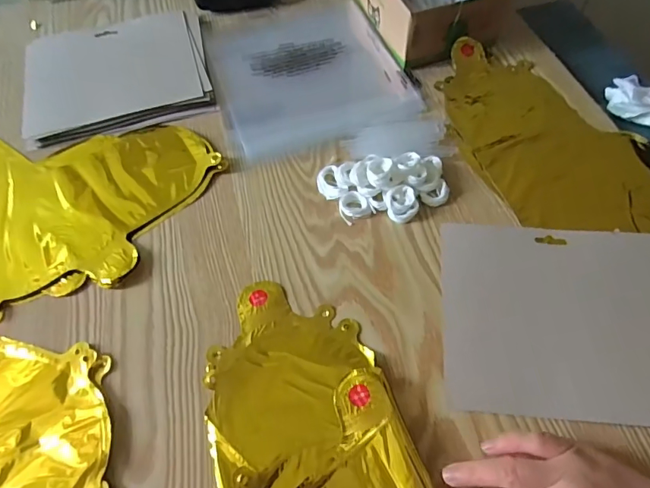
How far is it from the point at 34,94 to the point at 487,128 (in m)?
0.52

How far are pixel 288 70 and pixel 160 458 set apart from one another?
433mm

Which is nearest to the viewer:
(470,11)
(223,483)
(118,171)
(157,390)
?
(223,483)

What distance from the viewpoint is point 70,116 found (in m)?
0.52

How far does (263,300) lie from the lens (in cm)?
38.9

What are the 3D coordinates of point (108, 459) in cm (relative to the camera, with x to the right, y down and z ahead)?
(-15.2, 15.2, 32.6)

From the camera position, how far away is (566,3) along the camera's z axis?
604 mm

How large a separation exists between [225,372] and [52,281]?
0.19 metres

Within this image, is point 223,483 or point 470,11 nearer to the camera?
point 223,483

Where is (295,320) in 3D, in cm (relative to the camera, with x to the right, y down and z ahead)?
(-2.4, 6.3, 37.6)

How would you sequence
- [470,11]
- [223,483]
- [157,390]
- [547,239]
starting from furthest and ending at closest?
[470,11] → [547,239] → [157,390] → [223,483]

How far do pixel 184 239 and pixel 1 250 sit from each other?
168 millimetres

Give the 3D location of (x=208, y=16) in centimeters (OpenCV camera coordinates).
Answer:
(-15.6, -30.6, 61.3)

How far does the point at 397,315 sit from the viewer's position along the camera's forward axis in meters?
0.38

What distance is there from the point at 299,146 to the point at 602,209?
0.30 m

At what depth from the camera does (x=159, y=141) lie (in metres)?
0.49

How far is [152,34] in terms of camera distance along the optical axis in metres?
0.58

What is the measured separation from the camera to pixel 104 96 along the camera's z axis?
53.4 cm

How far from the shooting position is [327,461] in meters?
0.31

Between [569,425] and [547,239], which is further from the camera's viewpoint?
[547,239]

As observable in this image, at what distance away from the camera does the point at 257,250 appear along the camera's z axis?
41.8 centimetres

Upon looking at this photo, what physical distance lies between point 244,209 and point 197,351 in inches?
5.64

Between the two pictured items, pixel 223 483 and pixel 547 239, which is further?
pixel 547 239
